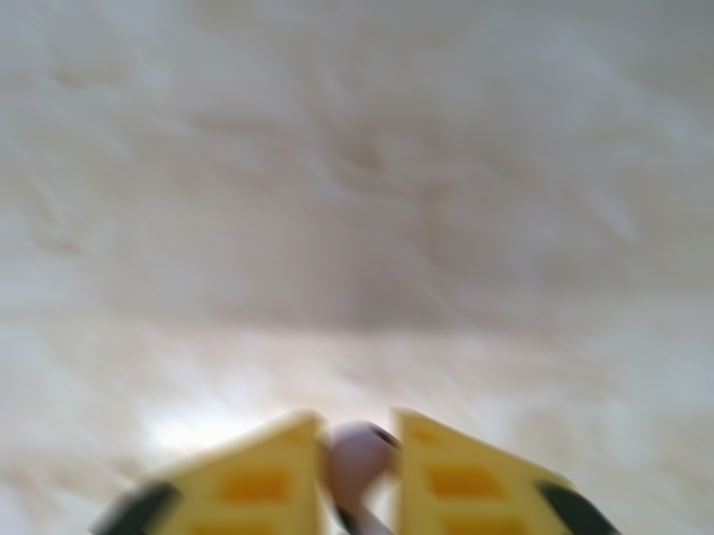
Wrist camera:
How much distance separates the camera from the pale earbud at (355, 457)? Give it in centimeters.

About 9.1 cm.

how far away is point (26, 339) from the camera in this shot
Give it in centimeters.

About 12.6 cm.

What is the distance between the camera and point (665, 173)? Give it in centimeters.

About 11.3 cm.

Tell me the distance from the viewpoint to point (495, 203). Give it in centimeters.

About 11.5 cm.

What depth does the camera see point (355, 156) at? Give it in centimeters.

About 11.4 cm.

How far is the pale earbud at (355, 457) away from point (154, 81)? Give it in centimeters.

About 10.4 cm.

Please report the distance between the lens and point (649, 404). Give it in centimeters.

About 12.4 cm.

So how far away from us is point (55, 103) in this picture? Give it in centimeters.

About 11.3 cm.

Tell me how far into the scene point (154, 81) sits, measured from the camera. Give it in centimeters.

About 11.2 cm.

